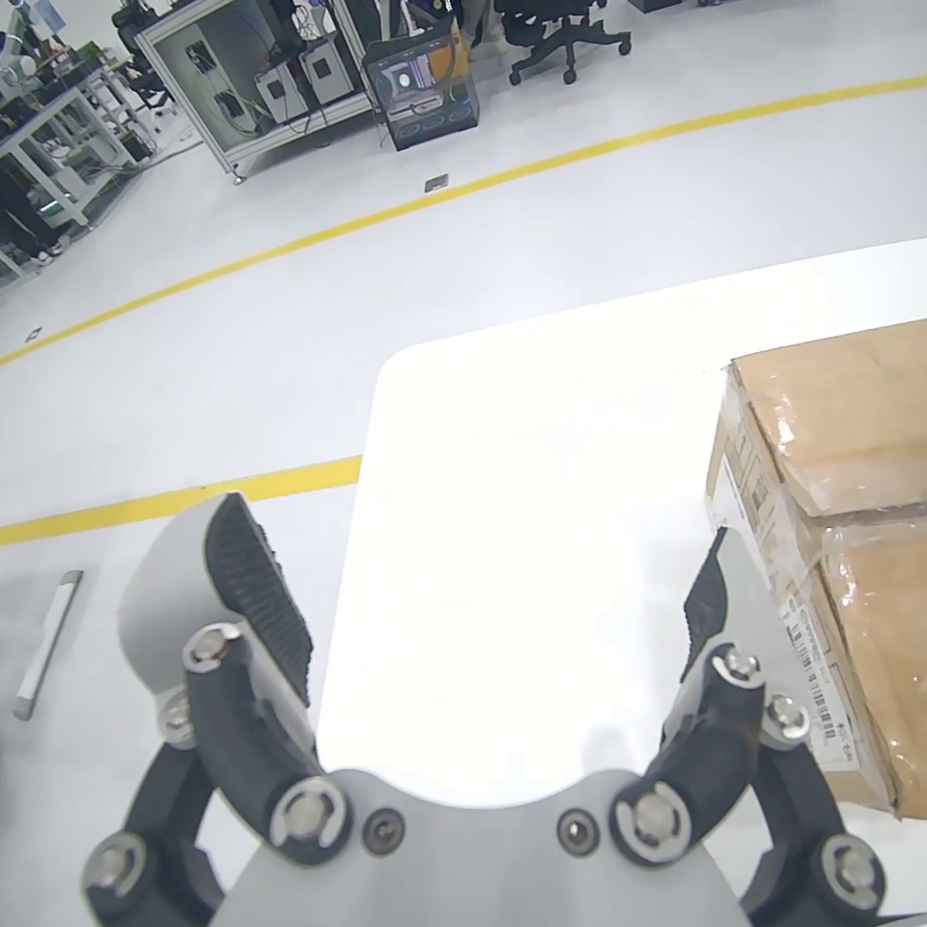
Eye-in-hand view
> Measured side to side, is the computer case larger than 100 centimetres? Answer in JSON.
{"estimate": false}
